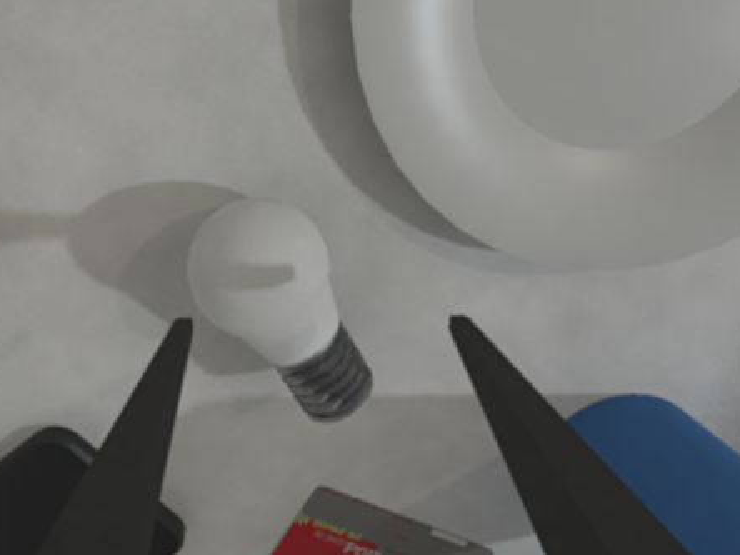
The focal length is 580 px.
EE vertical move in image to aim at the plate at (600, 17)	Up
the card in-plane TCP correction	Right by 2.8 centimeters; down by 15.0 centimeters
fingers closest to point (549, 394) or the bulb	The bulb
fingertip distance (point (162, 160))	8.1 centimeters
